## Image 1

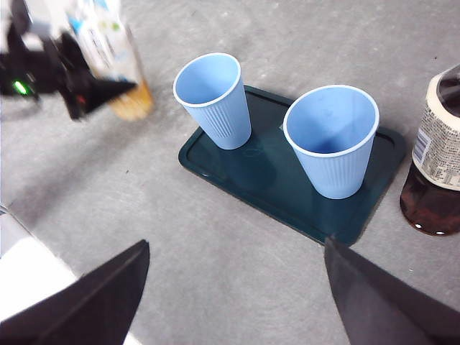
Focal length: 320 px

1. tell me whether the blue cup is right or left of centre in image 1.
right
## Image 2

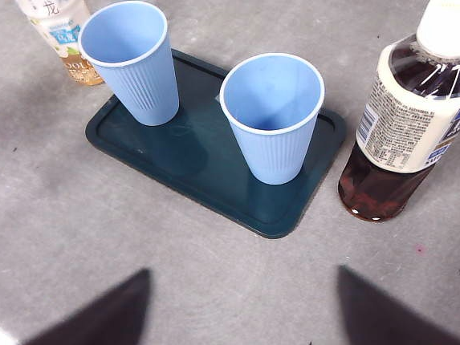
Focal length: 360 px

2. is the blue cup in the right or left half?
left
